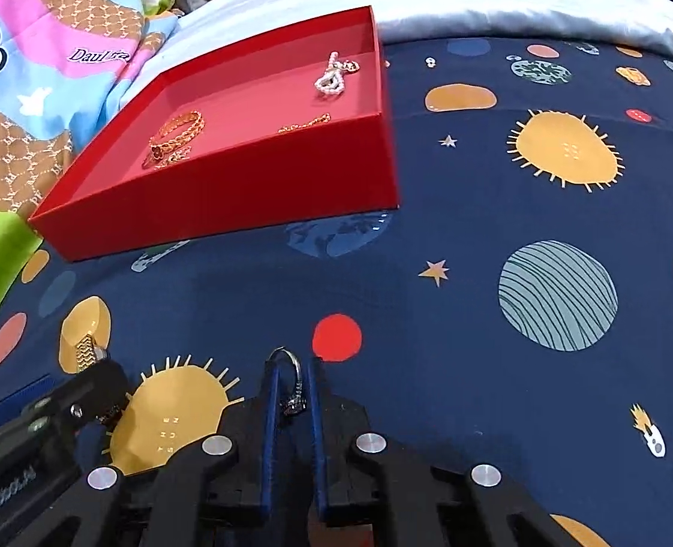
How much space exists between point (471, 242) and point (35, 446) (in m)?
0.166

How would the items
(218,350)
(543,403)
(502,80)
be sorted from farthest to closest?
(502,80), (218,350), (543,403)

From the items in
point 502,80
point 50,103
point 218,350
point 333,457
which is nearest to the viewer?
point 333,457

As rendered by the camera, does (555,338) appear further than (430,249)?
No

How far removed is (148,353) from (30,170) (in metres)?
0.331

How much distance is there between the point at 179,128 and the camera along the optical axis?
317mm

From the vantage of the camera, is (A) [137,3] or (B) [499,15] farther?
(A) [137,3]

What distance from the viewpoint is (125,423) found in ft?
0.436

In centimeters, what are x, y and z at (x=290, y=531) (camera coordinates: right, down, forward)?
(-1.2, 8.0, 9.5)

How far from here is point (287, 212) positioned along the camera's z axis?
0.571 feet

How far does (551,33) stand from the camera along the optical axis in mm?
264

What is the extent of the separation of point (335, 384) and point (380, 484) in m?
0.058

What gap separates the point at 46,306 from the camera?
7.97 inches

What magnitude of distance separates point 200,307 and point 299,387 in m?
0.066

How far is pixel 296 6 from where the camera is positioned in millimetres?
413

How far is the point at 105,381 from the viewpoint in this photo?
0.124 m

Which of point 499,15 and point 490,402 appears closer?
point 490,402

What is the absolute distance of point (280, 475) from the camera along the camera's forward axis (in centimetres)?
10.8

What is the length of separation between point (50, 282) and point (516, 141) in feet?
1.073

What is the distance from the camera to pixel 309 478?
106 mm

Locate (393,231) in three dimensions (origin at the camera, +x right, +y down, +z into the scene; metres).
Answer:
(0.025, -0.018, 0.160)

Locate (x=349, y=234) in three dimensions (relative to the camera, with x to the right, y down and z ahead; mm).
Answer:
(6, -17, 165)

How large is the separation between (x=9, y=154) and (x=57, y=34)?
0.295m
